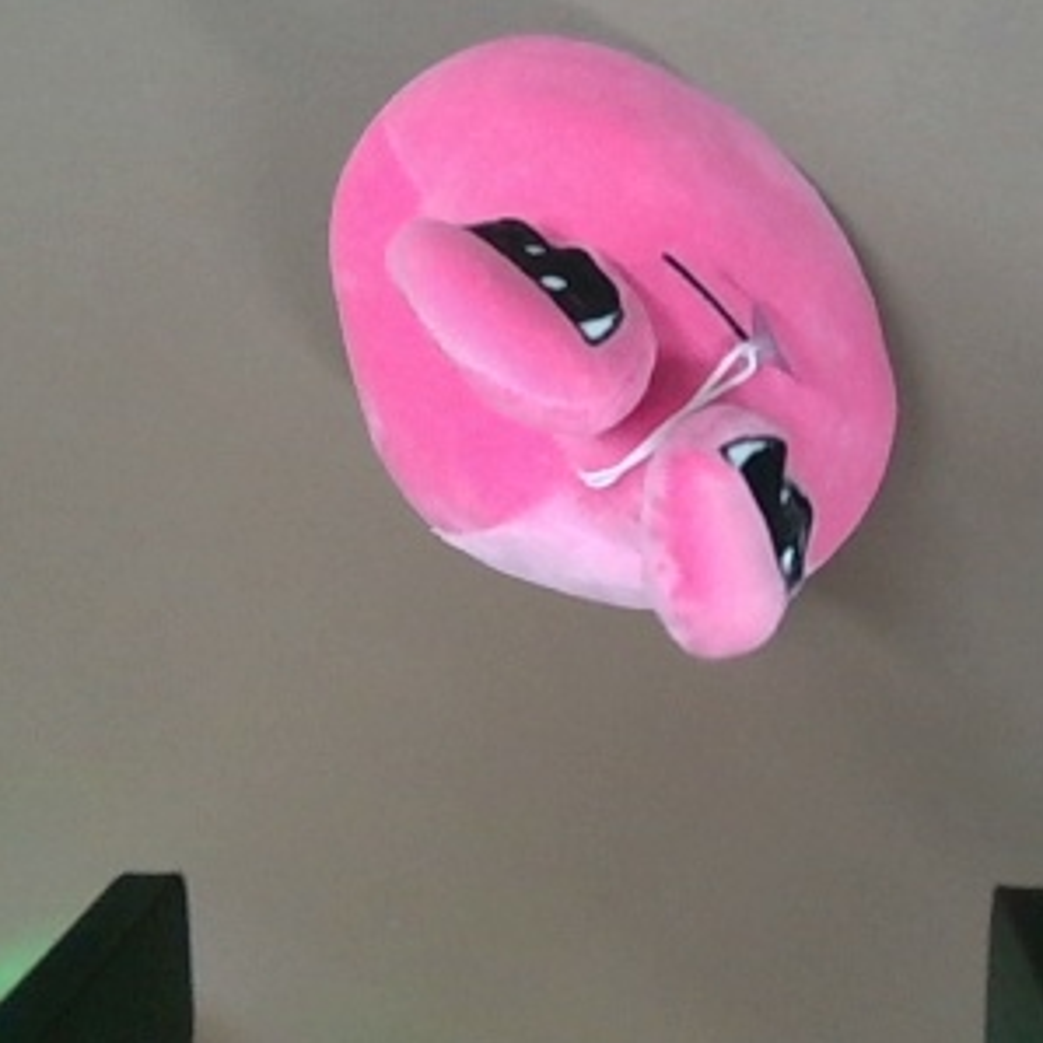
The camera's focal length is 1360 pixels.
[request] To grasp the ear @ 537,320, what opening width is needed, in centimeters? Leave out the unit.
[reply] 5.8
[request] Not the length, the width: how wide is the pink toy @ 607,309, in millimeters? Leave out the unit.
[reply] 172
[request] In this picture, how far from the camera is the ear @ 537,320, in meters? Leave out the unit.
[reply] 0.281
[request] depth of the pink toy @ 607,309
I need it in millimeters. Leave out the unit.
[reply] 294
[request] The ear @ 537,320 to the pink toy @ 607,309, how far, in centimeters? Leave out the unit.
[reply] 1.9
